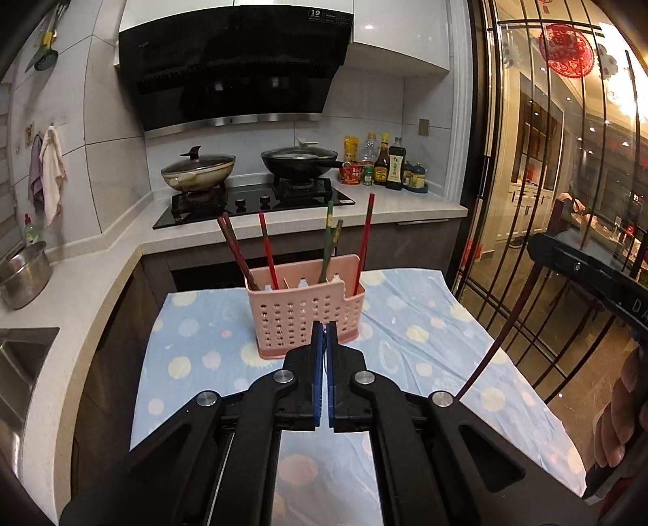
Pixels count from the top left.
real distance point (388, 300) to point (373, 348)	14.7 centimeters
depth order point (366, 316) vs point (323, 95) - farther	point (323, 95)
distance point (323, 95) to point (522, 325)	140.5 centimeters
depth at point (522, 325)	83.3 centimeters
